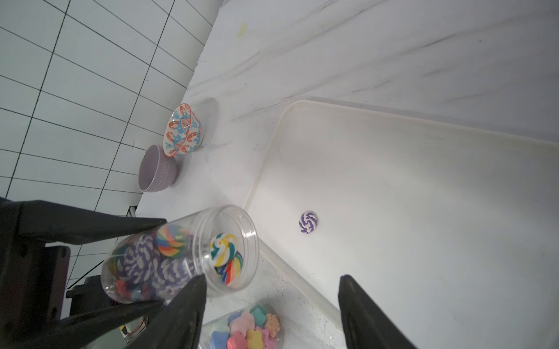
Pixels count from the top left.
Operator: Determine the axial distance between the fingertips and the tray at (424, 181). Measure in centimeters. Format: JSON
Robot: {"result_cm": 11.3}
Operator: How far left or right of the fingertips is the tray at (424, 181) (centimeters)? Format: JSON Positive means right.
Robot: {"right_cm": 15.3}
